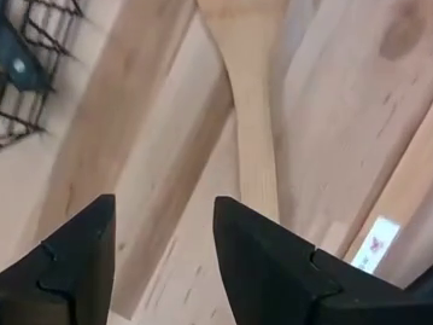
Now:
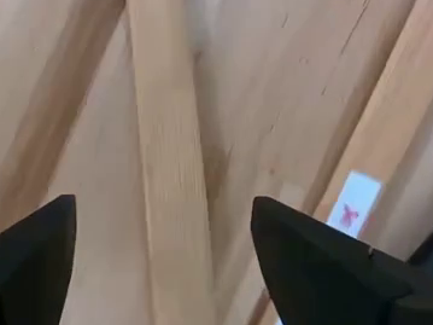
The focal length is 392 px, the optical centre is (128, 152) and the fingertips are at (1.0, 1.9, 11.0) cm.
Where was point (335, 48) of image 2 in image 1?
[373, 134]
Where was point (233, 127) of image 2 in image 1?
[300, 183]
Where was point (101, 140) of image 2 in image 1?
[215, 188]
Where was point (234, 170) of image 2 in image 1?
[300, 210]
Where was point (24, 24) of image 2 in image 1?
[173, 117]
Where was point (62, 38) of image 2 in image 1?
[194, 126]
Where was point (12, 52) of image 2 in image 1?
[165, 133]
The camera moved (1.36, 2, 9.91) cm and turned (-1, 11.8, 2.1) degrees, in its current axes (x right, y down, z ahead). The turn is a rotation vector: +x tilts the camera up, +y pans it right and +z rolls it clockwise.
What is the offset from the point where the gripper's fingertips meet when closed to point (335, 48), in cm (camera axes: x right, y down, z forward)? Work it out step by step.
In image 1: (373, 134)
Lens distortion: small
Corrected for the turn = (373, 134) rotated by (1, -11.8, -2.1) degrees = (272, 122)
Shift in y = 122 - 48 = 74 px
Pixels from centre = 122 - 152 = -30 px
Depth = (focal length * move down - pixels from centre * move ahead) / shift = (392 * 2 - (-30) * 9.91) / 74 = (784 - (-297.3)) / 74 = 1081.3 / 74 = 14.6 cm
Right of the camera = (x - centre x) * depth / focal length = (335 - 128) * 14.6 / 392 = 7.7 cm
Down from the camera = (y - centre y) * depth / focal length = (48 - 152) * 14.6 / 392 = -3.9 cm
From the fingertips = (right, down, depth) - fingertips = (7.7, -3.9, 14.6) - (1.0, 1.9, 11.0) = (6.7, -5.8, 3.6) cm
Between the fingers? no
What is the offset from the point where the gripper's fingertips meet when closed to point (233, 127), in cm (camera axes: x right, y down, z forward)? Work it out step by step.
In image 1: (300, 183)
Lens distortion: small
Corrected for the turn = (300, 183) rotated by (1, -11.8, -2.1) degrees = (211, 170)
Shift in y = 170 - 127 = 43 px
Pixels from centre = 170 - 152 = 18 px
Depth = (focal length * move down - pixels from centre * move ahead) / shift = (392 * 2 - 18 * 9.91) / 43 = (784 - 178.38) / 43 = 605.62 / 43 = 14.1 cm
Right of the camera = (x - centre x) * depth / focal length = (233 - 128) * 14.1 / 392 = 3.8 cm
Down from the camera = (y - centre y) * depth / focal length = (127 - 152) * 14.1 / 392 = -0.9 cm
From the fingertips = (right, down, depth) - fingertips = (3.8, -0.9, 14.1) - (1.0, 1.9, 11.0) = (2.8, -2.8, 3.1) cm
Between the fingers? no
